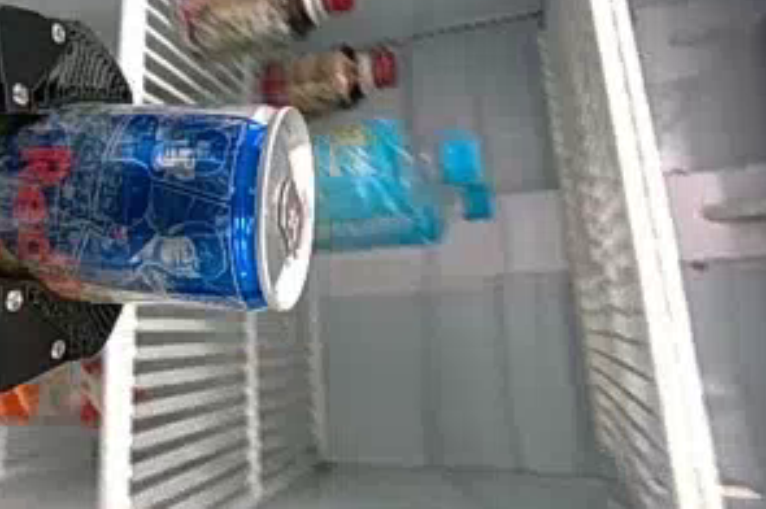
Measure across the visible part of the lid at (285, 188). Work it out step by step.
Actual size ≈ 4.9 cm
Edges: (285, 110), (285, 310)
Size in the image = 310 − 110 = 200 px
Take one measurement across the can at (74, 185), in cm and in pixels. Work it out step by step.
Actual size ≈ 4.8 cm
Edges: (73, 297), (76, 107)
Size in the image = √((76 − 73)² + (297 − 107)²) = 190 px
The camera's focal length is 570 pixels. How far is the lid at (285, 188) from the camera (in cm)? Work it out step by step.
Distance = focal length × actual size ÷ size in the image = 570 × 4.9 ÷ 200 = 14.0 cm
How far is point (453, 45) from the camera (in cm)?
64.2
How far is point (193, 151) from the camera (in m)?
0.13
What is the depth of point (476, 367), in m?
0.58
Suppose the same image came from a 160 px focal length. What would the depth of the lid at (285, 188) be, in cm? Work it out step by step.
Distance = focal length × actual size ÷ size in the image = 160 × 4.9 ÷ 200 = 3.9 cm
